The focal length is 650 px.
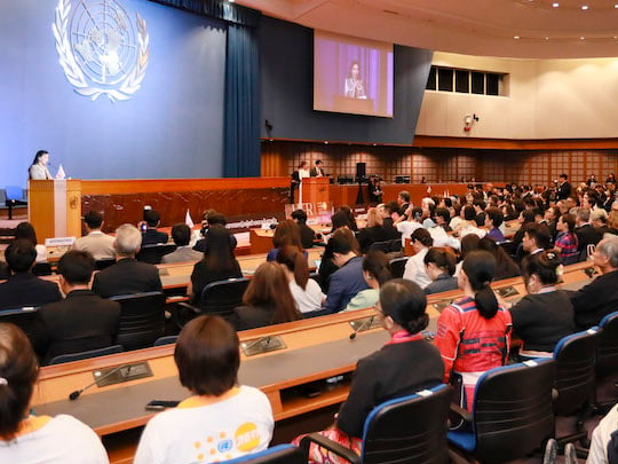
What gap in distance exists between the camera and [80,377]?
9.78 feet

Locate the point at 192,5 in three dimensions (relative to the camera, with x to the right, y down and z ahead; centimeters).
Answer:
(-262, -516, 1478)

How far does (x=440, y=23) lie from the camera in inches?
735

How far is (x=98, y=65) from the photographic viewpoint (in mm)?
12942

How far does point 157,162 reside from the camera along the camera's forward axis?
48.1ft

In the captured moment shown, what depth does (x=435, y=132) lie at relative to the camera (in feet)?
74.9

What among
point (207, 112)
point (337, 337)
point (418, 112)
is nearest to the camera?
point (337, 337)

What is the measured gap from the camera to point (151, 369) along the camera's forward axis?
3.13 m

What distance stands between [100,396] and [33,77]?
404 inches

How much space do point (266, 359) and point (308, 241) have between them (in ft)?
10.3

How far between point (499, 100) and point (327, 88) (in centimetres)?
840

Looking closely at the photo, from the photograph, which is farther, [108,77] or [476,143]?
[476,143]

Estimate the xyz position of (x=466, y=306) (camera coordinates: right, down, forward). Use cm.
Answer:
(82, 38, 334)

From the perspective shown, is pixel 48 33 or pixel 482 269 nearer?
pixel 482 269

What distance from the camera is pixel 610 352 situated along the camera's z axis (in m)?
3.95

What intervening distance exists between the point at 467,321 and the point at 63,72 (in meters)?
10.9

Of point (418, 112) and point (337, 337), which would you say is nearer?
point (337, 337)

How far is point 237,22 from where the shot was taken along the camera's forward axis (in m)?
16.0

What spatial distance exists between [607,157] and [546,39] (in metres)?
5.48

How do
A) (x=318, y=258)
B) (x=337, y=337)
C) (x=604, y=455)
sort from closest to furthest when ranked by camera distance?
1. (x=604, y=455)
2. (x=337, y=337)
3. (x=318, y=258)

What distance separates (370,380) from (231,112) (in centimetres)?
1439

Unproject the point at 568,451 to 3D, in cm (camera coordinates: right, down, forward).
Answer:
(97, 82, 242)

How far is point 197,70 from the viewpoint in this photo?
15.4m
